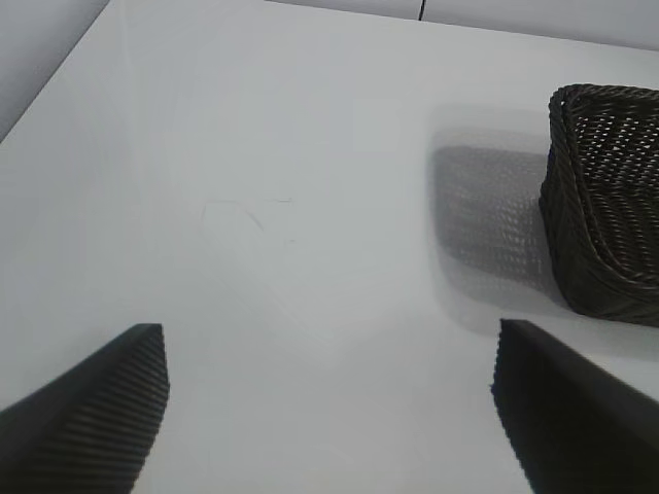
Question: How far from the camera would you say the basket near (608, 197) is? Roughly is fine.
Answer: 49 cm, roughly.

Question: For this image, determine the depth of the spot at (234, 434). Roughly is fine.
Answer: 33 cm or so.

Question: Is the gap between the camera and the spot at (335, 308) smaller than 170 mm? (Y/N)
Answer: N

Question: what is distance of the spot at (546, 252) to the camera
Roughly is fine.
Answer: About 45 cm.

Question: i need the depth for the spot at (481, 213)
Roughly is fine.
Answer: Roughly 47 cm.

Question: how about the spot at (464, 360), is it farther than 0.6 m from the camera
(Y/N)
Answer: N

